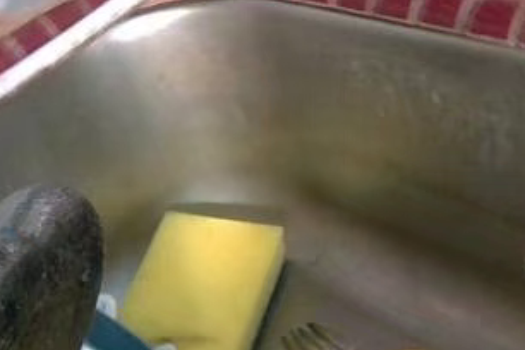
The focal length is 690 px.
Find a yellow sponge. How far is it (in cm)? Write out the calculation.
Position in the image: (210, 270)
Edges: (136, 277), (259, 321)
Span in the image = √((259 − 136)² + (321 − 277)²) = 131 px
Real span ≈ 6.7 cm
Distance = focal length × real span / span in the image = 690 × 6.7 / 131 = 35.3 cm
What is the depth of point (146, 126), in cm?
34.4
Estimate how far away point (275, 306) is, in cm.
35.6
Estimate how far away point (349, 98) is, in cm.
30.3
